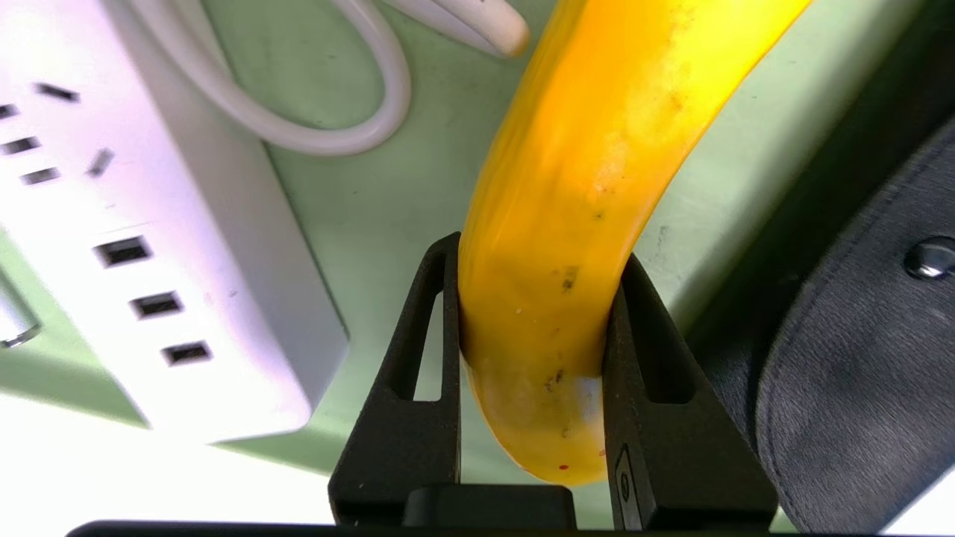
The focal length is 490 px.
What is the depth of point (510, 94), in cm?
11.5
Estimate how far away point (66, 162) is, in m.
0.093
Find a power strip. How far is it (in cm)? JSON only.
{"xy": [147, 221], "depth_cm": 9.8}
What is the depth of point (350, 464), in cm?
6.8
